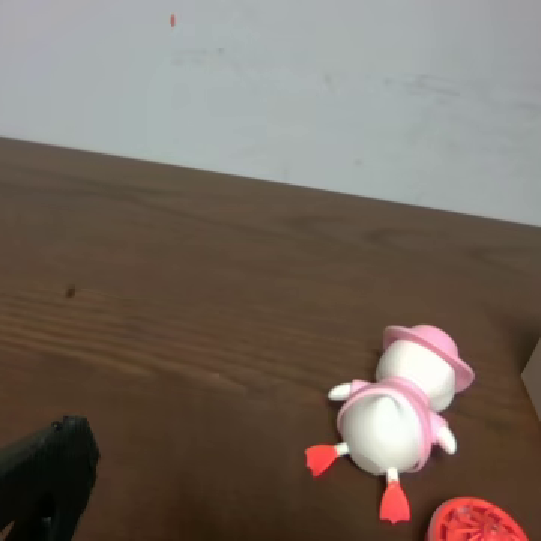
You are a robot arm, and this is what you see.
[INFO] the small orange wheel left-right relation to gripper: right
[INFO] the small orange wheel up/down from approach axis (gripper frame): 14.6 centimetres down
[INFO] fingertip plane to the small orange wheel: 9.3 centimetres
